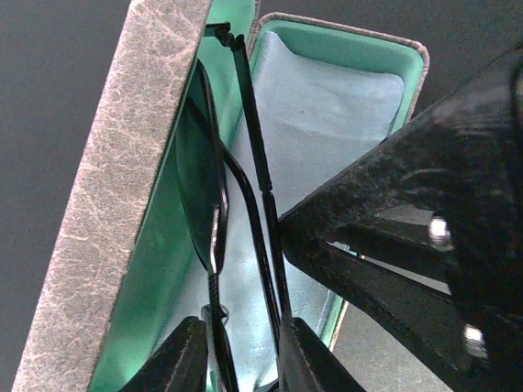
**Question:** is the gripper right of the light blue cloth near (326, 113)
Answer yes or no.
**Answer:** No

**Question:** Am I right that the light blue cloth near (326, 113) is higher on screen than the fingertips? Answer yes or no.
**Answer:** Yes

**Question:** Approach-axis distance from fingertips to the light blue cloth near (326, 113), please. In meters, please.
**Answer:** 0.079

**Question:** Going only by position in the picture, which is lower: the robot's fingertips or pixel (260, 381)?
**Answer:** Pixel (260, 381)

